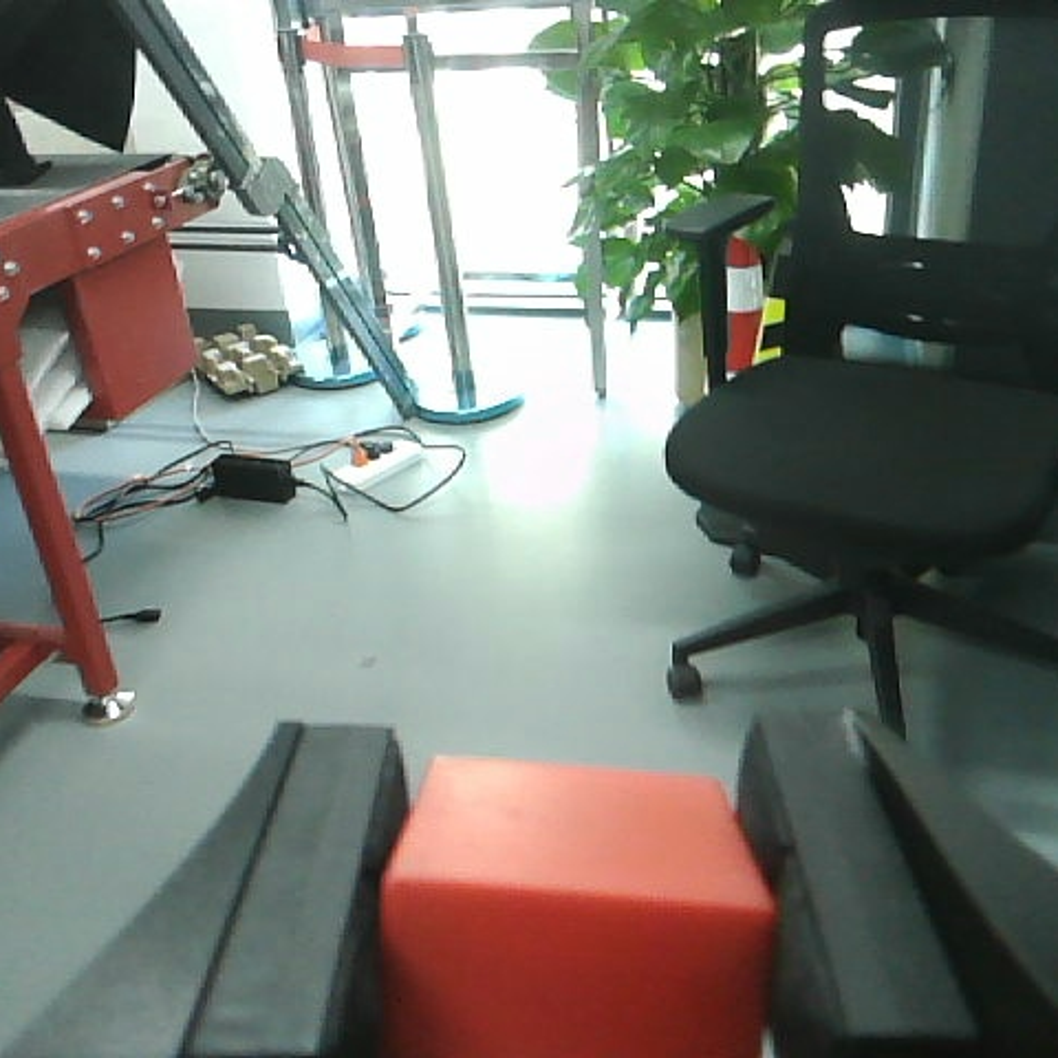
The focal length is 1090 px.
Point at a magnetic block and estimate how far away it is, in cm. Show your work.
Pixel: (576, 909)
Endpoints: (382, 908), (772, 908)
Apparent size = 772 - 382 = 390 px
True size ≈ 3.0 cm
Depth = focal length * true size / apparent size = 1090 * 3.0 / 390 = 8.4 cm
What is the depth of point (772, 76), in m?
2.160
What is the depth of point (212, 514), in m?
2.297
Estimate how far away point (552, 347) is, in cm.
300.1
